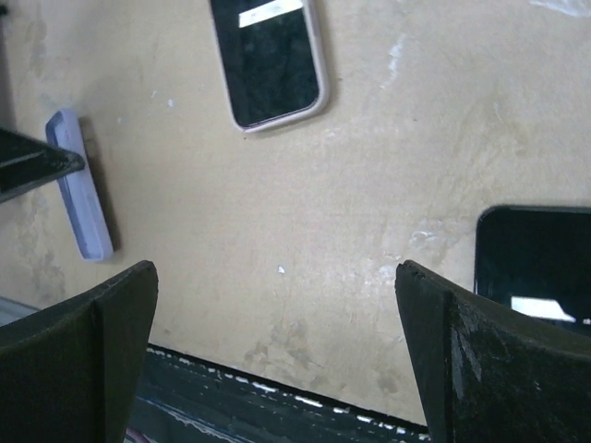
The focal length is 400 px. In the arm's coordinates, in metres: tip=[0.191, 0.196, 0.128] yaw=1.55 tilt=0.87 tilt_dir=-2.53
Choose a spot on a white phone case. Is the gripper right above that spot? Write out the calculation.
White phone case: at (301, 114)
Spot straight below the gripper: (390, 216)
Error right in the picture ≈ -0.057 m
Error up in the picture ≈ 0.061 m
Picture right, in the arm's axes = (cos(yaw), sin(yaw)) = (cos(1.55), sin(1.55)) = (0.021, 1.000)
Picture up, in the arm's axes = (-sin(yaw), cos(yaw)) = (-1.000, 0.021)
Move = error right × picture right + error up × picture up = -0.057 × (0.021, 1.000) + 0.061 × (-1.000, 0.021) = (-0.062, -0.056) m
New position = tip + move = (0.191, 0.196) + (-0.062, -0.056) = (0.129, 0.140) m
Length of the move = √((-0.062)² + (-0.056)²) = 0.084 m
Lined up (within 0.02 m)? 0.084 ≥ 0.02, so no
